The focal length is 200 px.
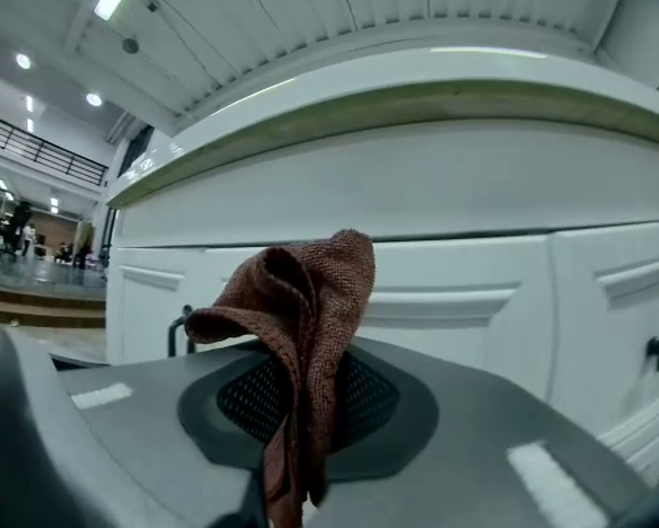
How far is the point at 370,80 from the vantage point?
105mm

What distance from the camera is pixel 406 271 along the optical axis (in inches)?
4.86

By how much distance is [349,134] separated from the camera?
0.467ft

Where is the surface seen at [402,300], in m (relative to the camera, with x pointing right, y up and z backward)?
(0.046, -0.023, -0.123)

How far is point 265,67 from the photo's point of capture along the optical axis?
1.47 metres

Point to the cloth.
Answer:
[302, 314]

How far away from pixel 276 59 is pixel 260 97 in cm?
244.4

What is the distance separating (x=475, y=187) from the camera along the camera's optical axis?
112mm

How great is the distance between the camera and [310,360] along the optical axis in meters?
0.09

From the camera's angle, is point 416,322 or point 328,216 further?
point 328,216

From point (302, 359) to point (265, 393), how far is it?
0.86 inches

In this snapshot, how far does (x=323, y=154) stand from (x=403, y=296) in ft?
0.41

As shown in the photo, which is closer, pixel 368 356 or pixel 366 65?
pixel 368 356

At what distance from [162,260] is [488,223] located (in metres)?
0.34

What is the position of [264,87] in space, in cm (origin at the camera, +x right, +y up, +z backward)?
(-70.3, 191.8, -160.0)

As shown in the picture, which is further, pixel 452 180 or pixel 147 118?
pixel 147 118

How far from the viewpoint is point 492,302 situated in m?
0.10

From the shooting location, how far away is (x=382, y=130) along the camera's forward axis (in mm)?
134
